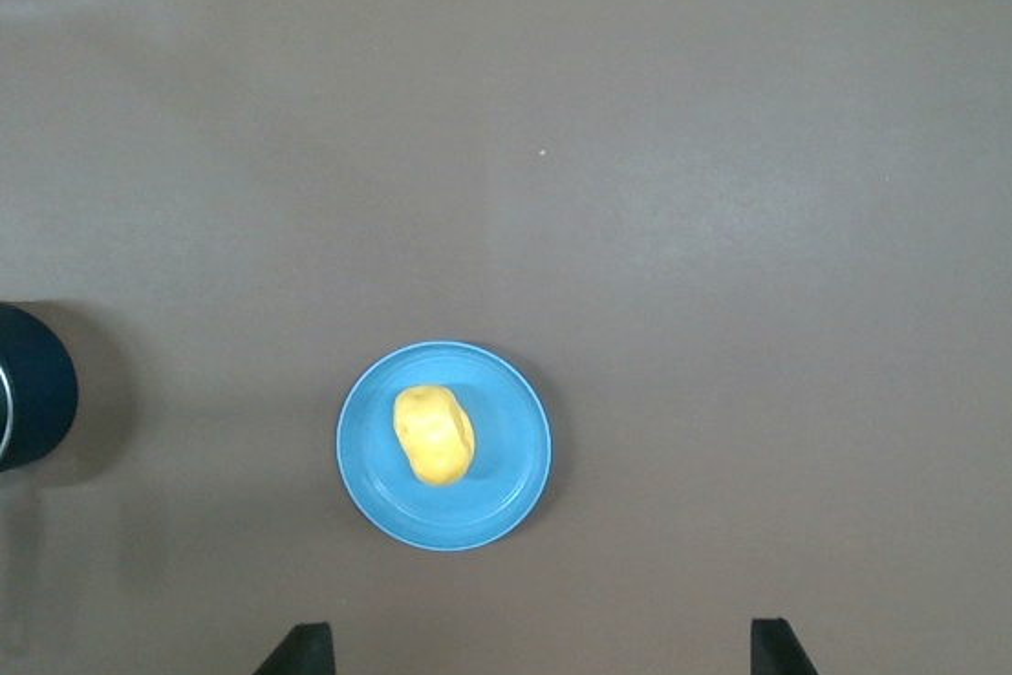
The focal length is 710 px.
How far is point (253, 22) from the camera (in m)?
0.623
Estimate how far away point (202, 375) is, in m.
0.665
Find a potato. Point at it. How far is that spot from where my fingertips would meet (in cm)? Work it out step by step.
Where the fingertips would meet: at (543, 632), depth ≈ 16.4 cm
Potato: at (432, 427), depth ≈ 61.5 cm
Forward = object depth − fingertip depth = 61.5 − 16.4 = 45.1 cm
Right of the fingertips ≈ -12.6 cm
Down from the fingertips ≈ -1.4 cm
Total distance = √(forward² + right² + down²) = √(45.1² + (-12.6)² + (-1.4)²) = 46.8 cm
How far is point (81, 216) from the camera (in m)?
0.646
